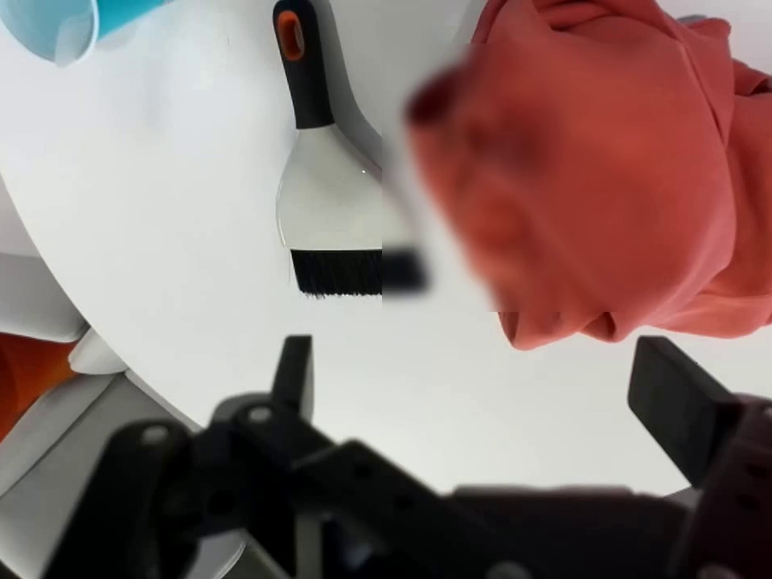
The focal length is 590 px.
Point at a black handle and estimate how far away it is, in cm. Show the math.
Pixel: (299, 34)
Opposite edges: (284, 67), (323, 58)
Size in pixels = sqrt((323 - 284)^2 + (67 - 58)^2) = 40 px
Real size ≈ 3.4 cm
Depth = focal length * real size / size in pixels = 590 * 3.4 / 40 = 50.1 cm
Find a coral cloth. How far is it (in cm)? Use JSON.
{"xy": [646, 171], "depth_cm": 34.6}
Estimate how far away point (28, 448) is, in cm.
123.2
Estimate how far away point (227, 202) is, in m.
0.644
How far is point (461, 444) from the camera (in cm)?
75.2
